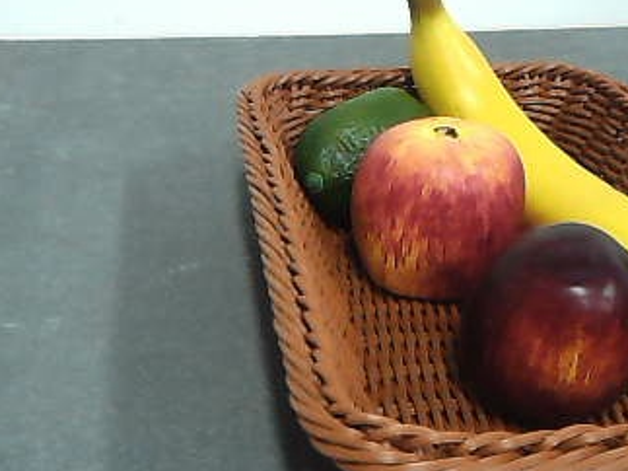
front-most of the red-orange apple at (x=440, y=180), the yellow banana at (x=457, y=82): red-orange apple
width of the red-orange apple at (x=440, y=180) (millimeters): 68
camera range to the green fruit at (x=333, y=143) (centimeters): 39.9
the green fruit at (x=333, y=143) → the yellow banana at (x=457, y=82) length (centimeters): 6.8
